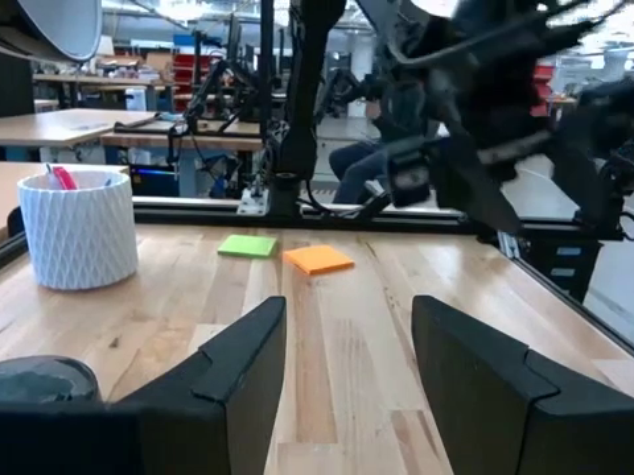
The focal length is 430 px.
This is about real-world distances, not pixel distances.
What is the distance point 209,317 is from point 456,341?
0.419m

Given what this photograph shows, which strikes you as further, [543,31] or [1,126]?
[1,126]

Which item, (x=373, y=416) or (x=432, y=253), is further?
(x=432, y=253)

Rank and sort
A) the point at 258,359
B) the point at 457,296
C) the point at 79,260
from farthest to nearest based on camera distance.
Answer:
the point at 457,296
the point at 79,260
the point at 258,359

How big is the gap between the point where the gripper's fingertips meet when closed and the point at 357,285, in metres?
0.461

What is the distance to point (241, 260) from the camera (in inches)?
24.54

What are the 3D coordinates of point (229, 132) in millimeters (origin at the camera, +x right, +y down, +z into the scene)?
(-462, -552, 2254)

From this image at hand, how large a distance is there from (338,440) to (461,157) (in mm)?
218

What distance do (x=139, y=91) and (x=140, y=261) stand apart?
3319 mm

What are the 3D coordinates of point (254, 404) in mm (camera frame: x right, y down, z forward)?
(-10, 28, 71)

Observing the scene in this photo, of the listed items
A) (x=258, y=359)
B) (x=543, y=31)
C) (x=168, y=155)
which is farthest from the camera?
(x=168, y=155)

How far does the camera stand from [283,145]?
696 millimetres

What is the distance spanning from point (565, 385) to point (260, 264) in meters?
0.562

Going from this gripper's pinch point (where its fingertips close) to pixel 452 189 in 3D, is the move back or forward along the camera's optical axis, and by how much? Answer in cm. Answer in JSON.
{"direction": "forward", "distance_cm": 19.4}

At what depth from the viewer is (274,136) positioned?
723 mm

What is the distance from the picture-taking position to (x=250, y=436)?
0.070 meters

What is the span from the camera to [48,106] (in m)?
3.254

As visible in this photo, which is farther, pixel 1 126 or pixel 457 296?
pixel 1 126

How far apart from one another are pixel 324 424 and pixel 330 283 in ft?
0.837

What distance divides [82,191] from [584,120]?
47.1 cm

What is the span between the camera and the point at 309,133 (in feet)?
2.269

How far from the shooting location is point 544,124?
0.297 metres

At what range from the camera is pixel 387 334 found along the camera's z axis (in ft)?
1.491

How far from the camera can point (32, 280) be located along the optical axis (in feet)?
1.729

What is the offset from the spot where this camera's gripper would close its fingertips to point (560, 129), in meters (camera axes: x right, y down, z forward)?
(0.151, -0.091, 0.172)

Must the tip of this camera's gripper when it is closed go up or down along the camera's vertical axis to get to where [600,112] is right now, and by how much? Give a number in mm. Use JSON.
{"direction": "up", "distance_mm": 103}

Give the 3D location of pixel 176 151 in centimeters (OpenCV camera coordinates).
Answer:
(-70.4, -43.3, 213.9)
